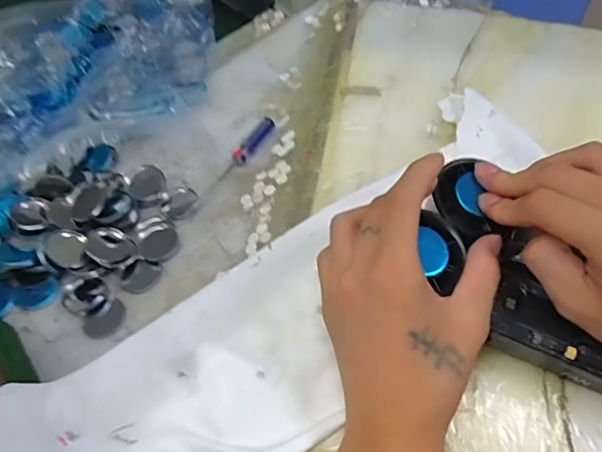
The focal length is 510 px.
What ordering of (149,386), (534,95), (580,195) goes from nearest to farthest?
(580,195), (149,386), (534,95)

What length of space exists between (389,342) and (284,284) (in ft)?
0.36

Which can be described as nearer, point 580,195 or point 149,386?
point 580,195

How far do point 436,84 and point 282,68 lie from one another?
0.499 ft

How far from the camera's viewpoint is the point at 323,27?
1.683ft

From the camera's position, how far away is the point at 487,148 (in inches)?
15.56

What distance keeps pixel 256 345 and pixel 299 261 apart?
6.5 centimetres

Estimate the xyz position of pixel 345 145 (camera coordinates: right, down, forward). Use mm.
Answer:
(36, -65, 412)

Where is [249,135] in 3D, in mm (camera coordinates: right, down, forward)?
(-45, -80, 447)

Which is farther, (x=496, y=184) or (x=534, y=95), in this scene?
(x=534, y=95)

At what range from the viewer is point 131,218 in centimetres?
39.9

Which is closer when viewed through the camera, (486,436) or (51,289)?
(486,436)

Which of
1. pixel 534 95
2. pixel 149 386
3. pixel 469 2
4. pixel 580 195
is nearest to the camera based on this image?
pixel 580 195

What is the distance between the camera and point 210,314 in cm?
33.6

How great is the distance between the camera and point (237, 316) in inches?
12.95

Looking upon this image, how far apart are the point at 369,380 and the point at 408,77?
29.0 centimetres

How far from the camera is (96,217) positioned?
384mm

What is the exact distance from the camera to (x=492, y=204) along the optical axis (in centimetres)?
30.0

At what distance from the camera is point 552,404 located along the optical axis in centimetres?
30.1

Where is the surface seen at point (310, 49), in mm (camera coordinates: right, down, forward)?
(9, -175, 503)

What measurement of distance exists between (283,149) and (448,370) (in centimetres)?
23.8

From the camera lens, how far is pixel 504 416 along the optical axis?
29.9 cm

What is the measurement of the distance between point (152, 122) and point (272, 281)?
18.0cm
